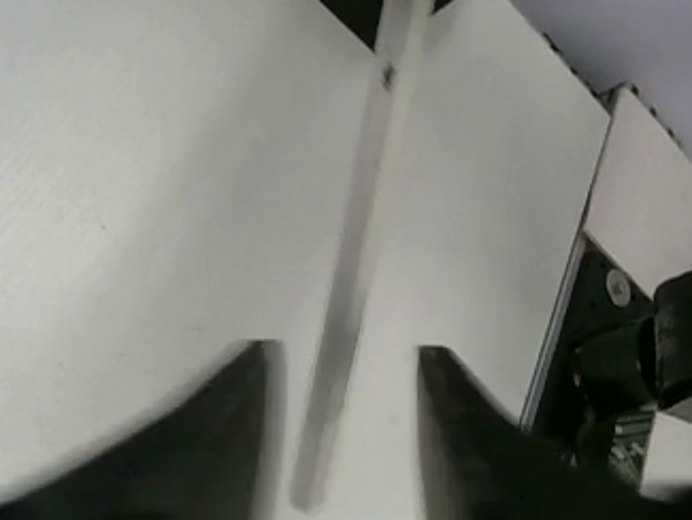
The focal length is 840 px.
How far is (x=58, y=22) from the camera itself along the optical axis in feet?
1.391

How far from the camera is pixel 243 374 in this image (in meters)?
0.130

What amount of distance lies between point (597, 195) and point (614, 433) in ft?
0.642

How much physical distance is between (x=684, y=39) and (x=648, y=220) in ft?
0.520

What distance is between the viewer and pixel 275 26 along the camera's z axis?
51.5cm

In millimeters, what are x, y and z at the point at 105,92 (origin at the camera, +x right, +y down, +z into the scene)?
(-122, -85, 429)

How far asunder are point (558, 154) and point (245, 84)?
0.948 ft

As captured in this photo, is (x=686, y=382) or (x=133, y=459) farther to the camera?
(x=686, y=382)

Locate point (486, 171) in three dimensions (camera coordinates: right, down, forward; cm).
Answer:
(10.2, -6.4, 60.1)

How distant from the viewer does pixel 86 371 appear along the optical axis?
0.383m

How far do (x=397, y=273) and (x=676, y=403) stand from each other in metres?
0.193

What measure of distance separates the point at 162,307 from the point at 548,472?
0.347 metres

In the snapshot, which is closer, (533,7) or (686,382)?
(686,382)

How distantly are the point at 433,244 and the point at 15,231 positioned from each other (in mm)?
265

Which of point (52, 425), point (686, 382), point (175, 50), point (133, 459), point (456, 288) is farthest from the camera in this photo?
point (456, 288)

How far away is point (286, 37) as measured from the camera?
0.518 m

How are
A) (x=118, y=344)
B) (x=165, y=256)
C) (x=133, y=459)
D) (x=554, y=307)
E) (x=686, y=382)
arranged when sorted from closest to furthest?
(x=133, y=459)
(x=118, y=344)
(x=165, y=256)
(x=686, y=382)
(x=554, y=307)

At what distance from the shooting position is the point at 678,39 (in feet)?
2.320

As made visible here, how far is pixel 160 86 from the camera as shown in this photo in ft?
1.481

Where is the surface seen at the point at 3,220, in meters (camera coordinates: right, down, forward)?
(-0.154, -0.018, 0.379)

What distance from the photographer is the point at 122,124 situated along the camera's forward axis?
0.430m

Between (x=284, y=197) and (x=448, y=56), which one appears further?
(x=448, y=56)

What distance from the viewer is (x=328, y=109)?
522 mm
